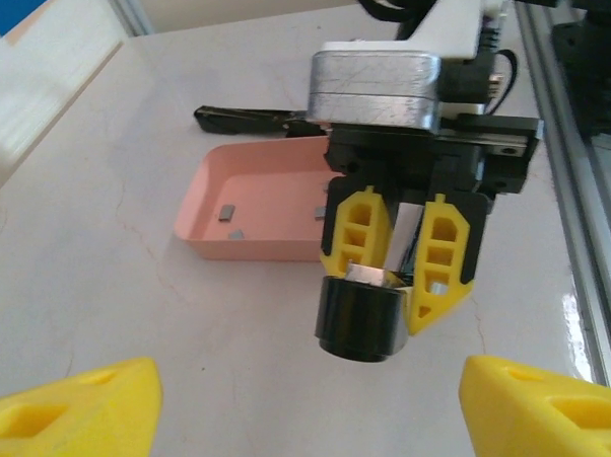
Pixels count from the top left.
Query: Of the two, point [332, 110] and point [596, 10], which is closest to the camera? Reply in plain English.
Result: Checking point [332, 110] against point [596, 10], the one with less depth is point [332, 110].
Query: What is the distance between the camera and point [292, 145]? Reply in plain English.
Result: Relative to the camera, point [292, 145] sits at a depth of 42.0 centimetres.
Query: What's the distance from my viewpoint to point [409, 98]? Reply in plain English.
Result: Relative to the camera, point [409, 98] sits at a depth of 12.3 centimetres.
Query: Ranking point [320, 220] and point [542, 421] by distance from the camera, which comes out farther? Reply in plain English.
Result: Of the two, point [320, 220] and point [542, 421], the farther is point [320, 220].
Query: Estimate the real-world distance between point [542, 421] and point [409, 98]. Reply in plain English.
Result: The straight-line distance between point [542, 421] and point [409, 98] is 9.3 centimetres.
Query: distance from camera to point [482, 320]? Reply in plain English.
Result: The distance between the lens and point [482, 320] is 30.2 centimetres.
